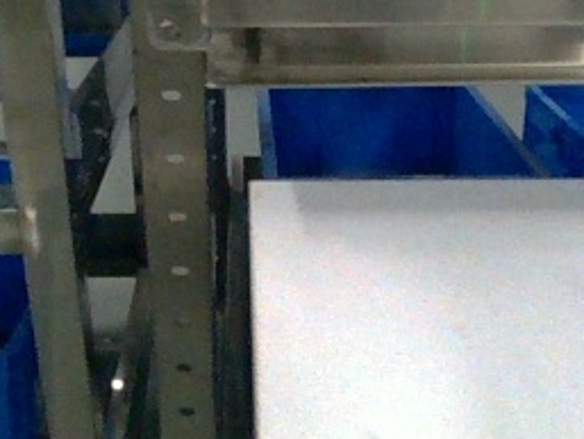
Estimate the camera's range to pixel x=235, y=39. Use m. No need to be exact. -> Its depth is about 0.51 metres.
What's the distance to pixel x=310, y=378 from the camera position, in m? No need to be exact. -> It's 0.42 metres away.
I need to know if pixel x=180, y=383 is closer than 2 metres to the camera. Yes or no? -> yes
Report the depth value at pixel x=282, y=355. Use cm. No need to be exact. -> That's 43 centimetres.
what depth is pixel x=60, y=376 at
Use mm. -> About 721 millimetres from the camera.
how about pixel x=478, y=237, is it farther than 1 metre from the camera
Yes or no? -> no
